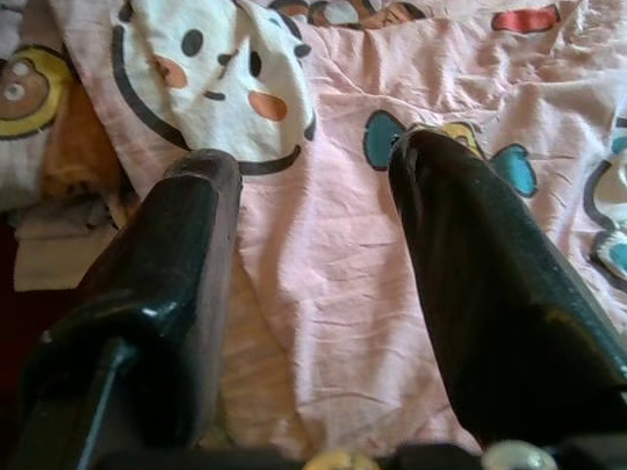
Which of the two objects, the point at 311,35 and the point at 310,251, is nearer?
the point at 310,251

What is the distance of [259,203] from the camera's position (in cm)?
32.5

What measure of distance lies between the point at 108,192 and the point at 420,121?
0.25 metres

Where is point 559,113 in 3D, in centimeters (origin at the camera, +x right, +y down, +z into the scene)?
(20.8, -10.3, 38.7)

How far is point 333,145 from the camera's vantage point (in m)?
0.36

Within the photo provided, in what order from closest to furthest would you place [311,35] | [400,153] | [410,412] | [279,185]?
[400,153] → [410,412] → [279,185] → [311,35]

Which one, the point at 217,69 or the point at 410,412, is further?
the point at 217,69

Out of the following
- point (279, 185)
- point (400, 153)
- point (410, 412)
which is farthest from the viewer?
point (279, 185)

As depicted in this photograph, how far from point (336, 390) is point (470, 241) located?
242 mm

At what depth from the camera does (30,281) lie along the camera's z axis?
384mm

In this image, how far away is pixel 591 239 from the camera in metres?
0.34

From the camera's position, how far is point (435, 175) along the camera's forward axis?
0.08m

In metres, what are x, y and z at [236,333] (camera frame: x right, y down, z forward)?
(-0.053, 0.067, 0.315)

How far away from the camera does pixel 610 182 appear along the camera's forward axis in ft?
1.21

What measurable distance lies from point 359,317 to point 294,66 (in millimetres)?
198

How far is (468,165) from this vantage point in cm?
7.4

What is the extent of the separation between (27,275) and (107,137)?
0.15m

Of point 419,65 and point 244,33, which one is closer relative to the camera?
point 244,33

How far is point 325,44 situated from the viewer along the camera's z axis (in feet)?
1.38

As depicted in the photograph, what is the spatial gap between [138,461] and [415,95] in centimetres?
38.9

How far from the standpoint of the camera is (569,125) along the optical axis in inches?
15.09

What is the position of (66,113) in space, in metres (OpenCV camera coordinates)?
(-0.177, -0.087, 0.325)

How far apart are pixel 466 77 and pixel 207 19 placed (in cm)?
22.9
